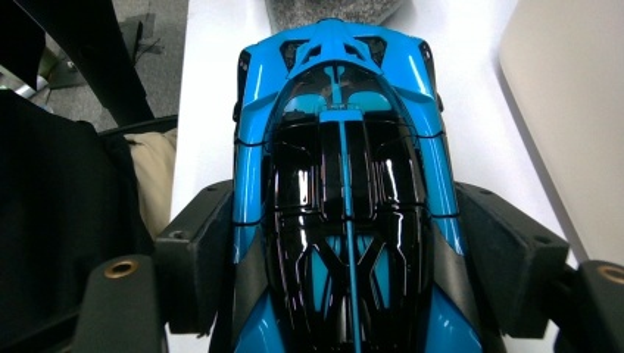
1. How far is point (94, 33) from the white plastic bin at (567, 111)?
a) 93.0 cm
b) 192.7 cm
c) 44.9 cm
c)
2. which one closer to camera, point (283, 189) or the white plastic bin at (567, 111)?
a) the white plastic bin at (567, 111)
b) point (283, 189)
b)
3. Estimate the distance from the camera to point (94, 33).
a) 36.1 cm
b) 22.6 cm
a)
4. Can you tell how far point (430, 212) is from the camera?
a) 4.4 cm
b) 2.3 cm
c) 8.2 cm
c)
5. What's the difference between how far point (221, 119) is and how far point (562, 200) is from the camera?
a) 3.9 cm
b) 2.2 cm
a)
